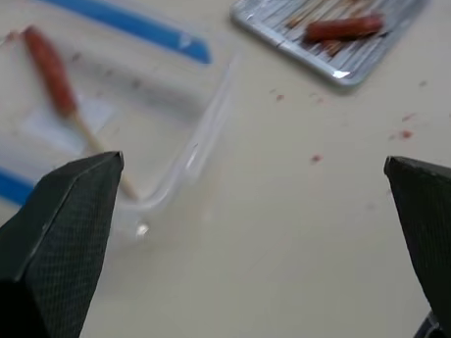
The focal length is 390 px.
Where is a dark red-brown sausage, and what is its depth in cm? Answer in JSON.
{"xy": [49, 66], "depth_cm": 28.8}
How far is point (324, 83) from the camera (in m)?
0.314
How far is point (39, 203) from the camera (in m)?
0.068
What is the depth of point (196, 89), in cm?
29.4
